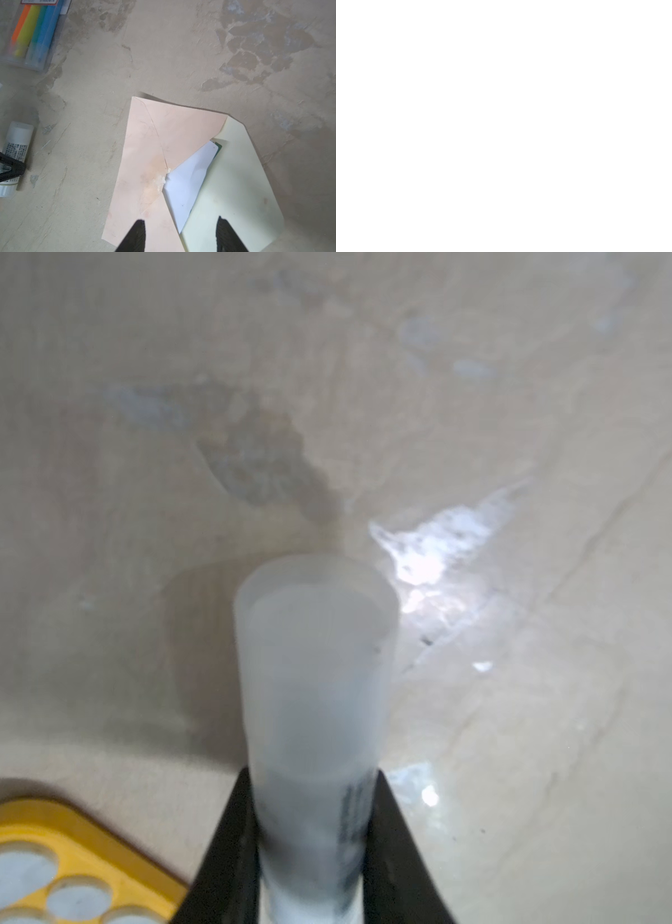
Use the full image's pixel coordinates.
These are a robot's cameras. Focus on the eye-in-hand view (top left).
From the wrist camera, does the highlighter pack at column 34, row 28 show up left or right of the gripper?
left
Fingers closer to the peach-pink envelope at column 152, row 143 or the white glue stick at column 13, row 153?
the peach-pink envelope
To center the gripper's aim on the highlighter pack at column 34, row 28, which vertical direction in the camera picture?
up
